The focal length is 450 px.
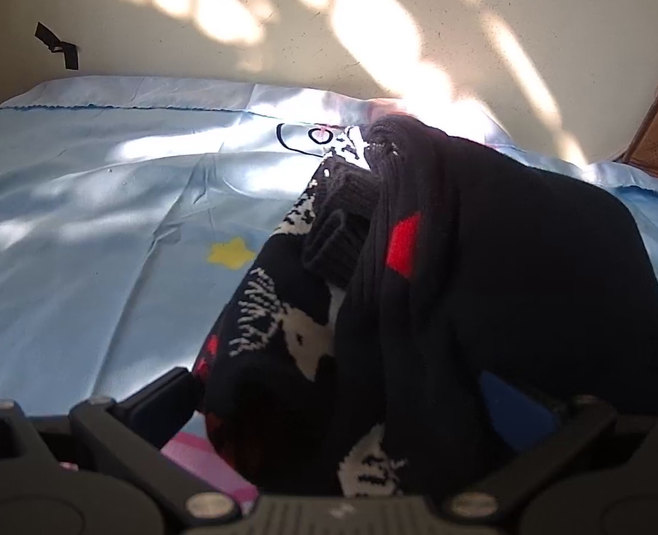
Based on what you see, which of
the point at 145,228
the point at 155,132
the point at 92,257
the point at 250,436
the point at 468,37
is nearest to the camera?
the point at 250,436

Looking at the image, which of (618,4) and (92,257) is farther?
(618,4)

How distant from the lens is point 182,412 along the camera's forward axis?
0.399 feet

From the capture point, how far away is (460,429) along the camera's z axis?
0.408 feet

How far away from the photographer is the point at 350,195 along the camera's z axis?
0.160m

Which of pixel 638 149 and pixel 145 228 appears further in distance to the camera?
pixel 638 149

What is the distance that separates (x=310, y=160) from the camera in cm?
33.9

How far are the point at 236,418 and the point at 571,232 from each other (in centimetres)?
13.1

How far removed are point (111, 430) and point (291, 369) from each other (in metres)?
0.059

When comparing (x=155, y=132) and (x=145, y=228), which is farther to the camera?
(x=155, y=132)

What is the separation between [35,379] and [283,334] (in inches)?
4.98

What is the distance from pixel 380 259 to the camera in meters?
0.149

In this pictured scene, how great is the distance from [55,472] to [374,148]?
14.4 centimetres

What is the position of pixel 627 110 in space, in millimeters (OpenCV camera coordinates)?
(364, -192, 434)

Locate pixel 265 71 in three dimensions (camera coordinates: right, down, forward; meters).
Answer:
(-0.068, -0.207, 0.441)

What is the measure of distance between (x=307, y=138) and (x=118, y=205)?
17.9 cm

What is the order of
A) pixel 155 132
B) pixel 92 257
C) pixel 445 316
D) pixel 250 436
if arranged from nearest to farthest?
1. pixel 250 436
2. pixel 445 316
3. pixel 92 257
4. pixel 155 132

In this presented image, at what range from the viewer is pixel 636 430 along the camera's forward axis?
0.223ft

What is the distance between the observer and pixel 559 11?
372mm

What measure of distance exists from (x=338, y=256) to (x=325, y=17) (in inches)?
13.67

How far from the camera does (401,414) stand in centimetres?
13.1

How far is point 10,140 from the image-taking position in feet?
1.015

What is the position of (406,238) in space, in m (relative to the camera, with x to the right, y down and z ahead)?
(0.025, -0.010, 0.145)
